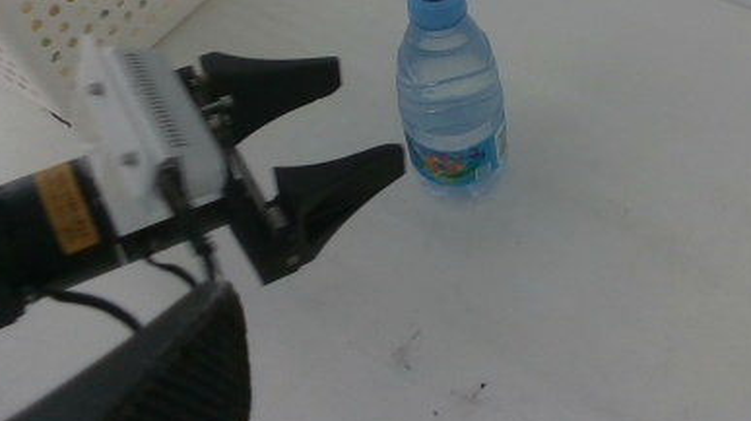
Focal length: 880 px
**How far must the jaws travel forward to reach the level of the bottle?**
0.377m

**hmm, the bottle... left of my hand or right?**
left

